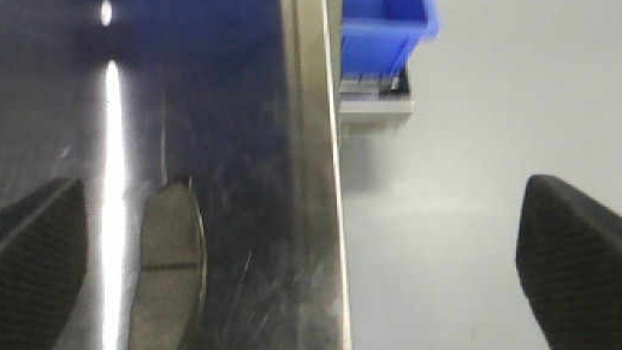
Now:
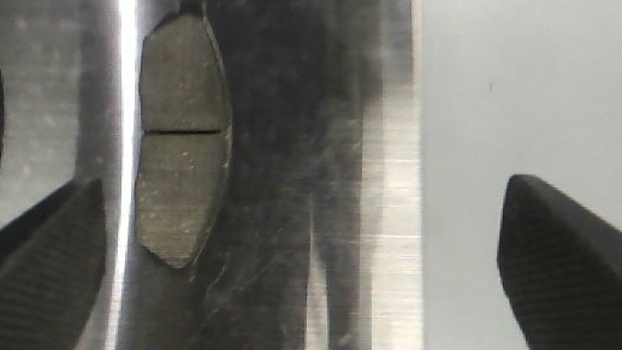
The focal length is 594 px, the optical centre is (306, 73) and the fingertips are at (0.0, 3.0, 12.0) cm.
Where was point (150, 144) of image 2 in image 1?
[145, 276]
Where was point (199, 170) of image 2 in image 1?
[180, 294]
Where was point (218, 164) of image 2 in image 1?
[194, 291]
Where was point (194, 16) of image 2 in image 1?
[182, 185]
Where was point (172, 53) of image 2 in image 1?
[166, 209]
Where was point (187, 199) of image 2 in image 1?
[169, 317]
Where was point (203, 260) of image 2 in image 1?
out of view
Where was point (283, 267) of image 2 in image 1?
out of view
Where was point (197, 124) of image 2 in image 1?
[181, 258]
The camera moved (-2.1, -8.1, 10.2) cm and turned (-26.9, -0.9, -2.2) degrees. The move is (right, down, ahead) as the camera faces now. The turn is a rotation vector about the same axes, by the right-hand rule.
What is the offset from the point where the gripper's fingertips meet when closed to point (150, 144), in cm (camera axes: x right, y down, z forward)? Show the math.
Same point in image 1: (145, 276)
Lens distortion: small
Corrected for the turn = (145, 276) rotated by (26.9, 0.9, 2.2) degrees = (160, -17)
Parallax in y = -17 - 144 = -161 px
Pixels from centre = -17 - 73 = -90 px
Depth = (focal length * move down - pixels from centre * move ahead) / parallax = (594 * (-8.1) - (-90) * 10.2) / (-161) = (-4811.4 - (-918)) / (-161) = -3893.4 / (-161) = 24.2 cm
Right of the camera = (x - centre x) * depth / focal length = (150 - 306) * 24.2 / 594 = -6.4 cm
Down from the camera = (y - centre y) * depth / focal length = (144 - 73) * 24.2 / 594 = 2.9 cm
From the fingertips = (right, down, depth) - fingertips = (-6.4, 2.9, 24.2) - (0.0, 3.0, 12.0) = (-6.4, -0.1, 12.2) cm
Would the fingertips close on that exact spot? no
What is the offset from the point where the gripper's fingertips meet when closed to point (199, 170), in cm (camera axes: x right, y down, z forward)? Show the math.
Same point in image 1: (180, 294)
Lens distortion: small
Corrected for the turn = (180, 294) rotated by (26.9, 0.9, 2.2) degrees = (194, 1)
Parallax in y = 1 - 170 = -169 px
Pixels from centre = 1 - 73 = -72 px
Depth = (focal length * move down - pixels from centre * move ahead) / parallax = (594 * (-8.1) - (-72) * 10.2) / (-169) = (-4811.4 - (-734.4)) / (-169) = -4077 / (-169) = 24.1 cm
Right of the camera = (x - centre x) * depth / focal length = (199 - 306) * 24.1 / 594 = -4.3 cm
Down from the camera = (y - centre y) * depth / focal length = (170 - 73) * 24.1 / 594 = 3.9 cm
From the fingertips = (right, down, depth) - fingertips = (-4.3, 3.9, 24.1) - (0.0, 3.0, 12.0) = (-4.3, 0.9, 12.1) cm
Would the fingertips close on that exact spot? no
